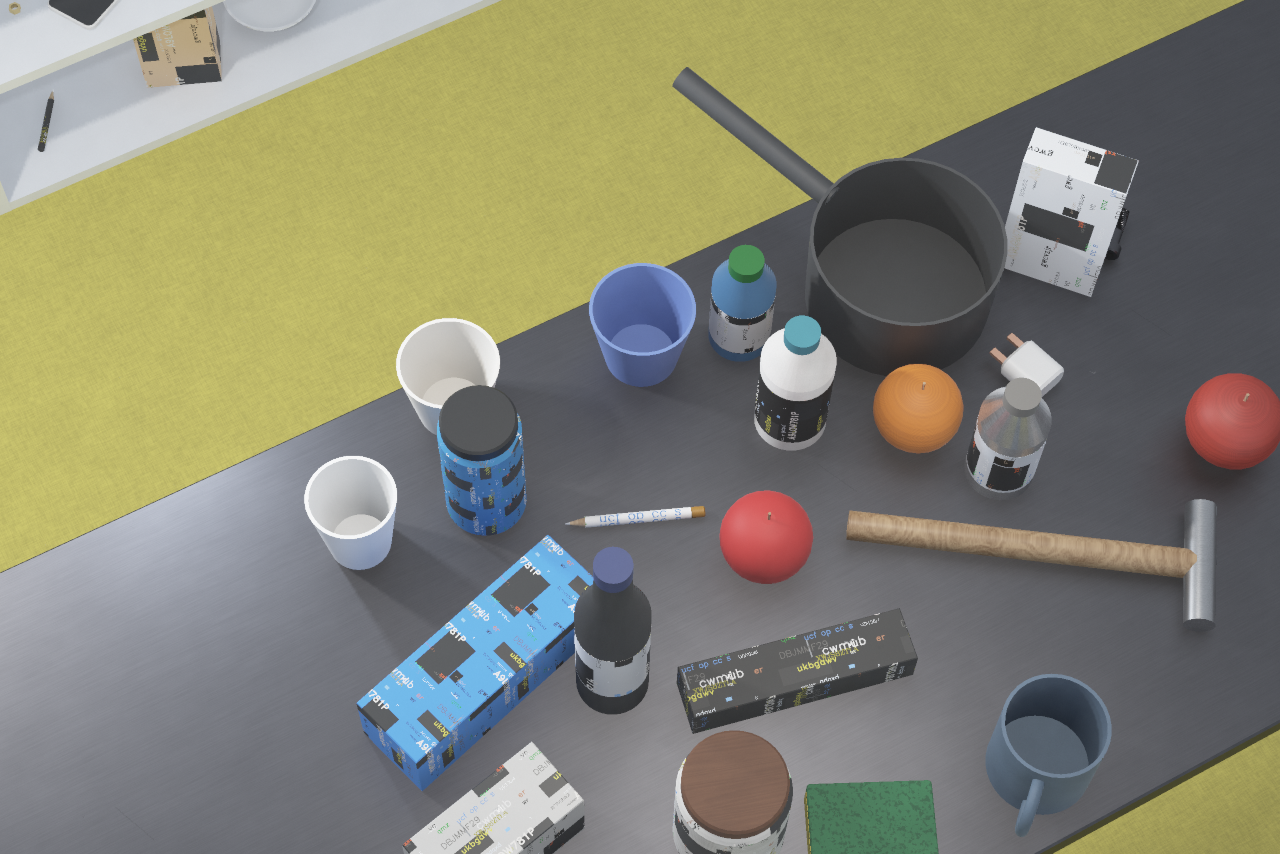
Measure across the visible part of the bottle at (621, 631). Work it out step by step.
True size: about 5.8 cm
Opposite edges: (574, 631), (650, 631)
Size in pixels = 650 - 574 = 76 px
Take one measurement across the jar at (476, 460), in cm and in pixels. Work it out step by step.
True size: about 6.6 cm
Opposite edges: (441, 463), (523, 457)
Size in pixels = sqrt((523 - 441)^2 + (463 - 457)^2) = 82 px
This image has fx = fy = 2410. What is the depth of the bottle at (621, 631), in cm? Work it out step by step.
Distance = focal length * true size / size in pixels = 2410 * 5.8 / 76 = 183.9 cm
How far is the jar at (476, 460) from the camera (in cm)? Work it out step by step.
Distance = focal length * true size / size in pixels = 2410 * 6.6 / 82 = 194.0 cm
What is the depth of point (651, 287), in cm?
209.7
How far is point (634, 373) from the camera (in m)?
2.081
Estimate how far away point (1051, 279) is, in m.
2.160
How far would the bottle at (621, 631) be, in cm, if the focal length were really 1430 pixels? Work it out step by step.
Distance = focal length * true size / size in pixels = 1430 * 5.8 / 76 = 109.1 cm
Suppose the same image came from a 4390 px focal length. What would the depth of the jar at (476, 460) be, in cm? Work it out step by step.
Distance = focal length * true size / size in pixels = 4390 * 6.6 / 82 = 353.3 cm
